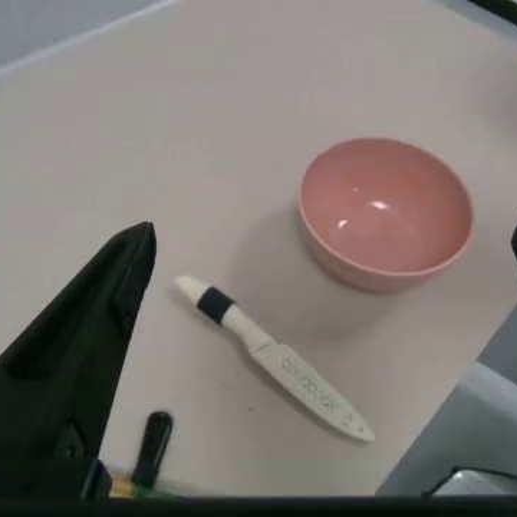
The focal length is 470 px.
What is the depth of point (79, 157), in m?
0.505
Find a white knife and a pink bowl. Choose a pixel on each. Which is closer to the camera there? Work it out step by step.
White knife: pixel (272, 354), depth ~ 37.3 cm
Pink bowl: pixel (384, 196), depth ~ 45.0 cm
Depths: 37.3 < 45.0
Closer: white knife
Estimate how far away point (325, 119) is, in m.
0.561
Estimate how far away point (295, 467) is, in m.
0.334
